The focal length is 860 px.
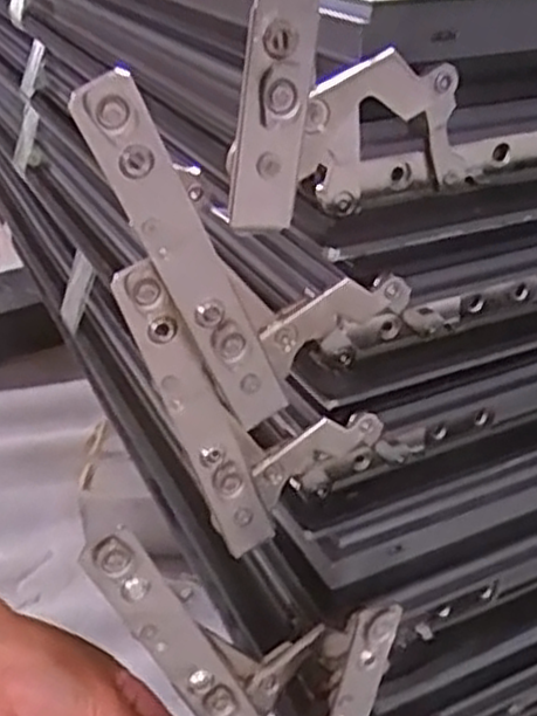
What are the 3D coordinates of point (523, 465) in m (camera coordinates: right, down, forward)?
(0.124, 0.051, 0.418)

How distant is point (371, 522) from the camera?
0.386 m

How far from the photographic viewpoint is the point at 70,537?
674mm

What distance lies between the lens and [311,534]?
0.373 meters

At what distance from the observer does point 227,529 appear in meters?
0.360

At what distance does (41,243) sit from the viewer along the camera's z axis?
2.670 ft

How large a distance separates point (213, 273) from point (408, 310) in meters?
0.097

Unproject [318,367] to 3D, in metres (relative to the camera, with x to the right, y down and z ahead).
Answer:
(0.020, 0.003, 0.333)

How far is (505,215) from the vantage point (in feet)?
0.963

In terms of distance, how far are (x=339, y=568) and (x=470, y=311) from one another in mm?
124

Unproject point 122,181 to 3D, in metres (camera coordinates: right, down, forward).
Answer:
(-0.044, -0.053, 0.255)

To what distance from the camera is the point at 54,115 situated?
754mm

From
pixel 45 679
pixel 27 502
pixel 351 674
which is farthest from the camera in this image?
pixel 27 502

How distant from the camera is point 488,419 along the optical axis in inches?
16.88

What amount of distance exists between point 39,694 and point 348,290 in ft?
0.731

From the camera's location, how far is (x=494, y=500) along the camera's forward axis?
1.345 ft

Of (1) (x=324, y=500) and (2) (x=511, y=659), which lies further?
(2) (x=511, y=659)

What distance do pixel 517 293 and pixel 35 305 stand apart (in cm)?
64.6

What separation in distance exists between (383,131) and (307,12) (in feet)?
0.193

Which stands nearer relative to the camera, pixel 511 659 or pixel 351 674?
pixel 351 674

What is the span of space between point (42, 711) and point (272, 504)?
136 mm

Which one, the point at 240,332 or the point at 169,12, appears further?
the point at 169,12

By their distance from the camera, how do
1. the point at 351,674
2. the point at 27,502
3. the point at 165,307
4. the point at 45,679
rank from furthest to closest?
1. the point at 27,502
2. the point at 45,679
3. the point at 351,674
4. the point at 165,307
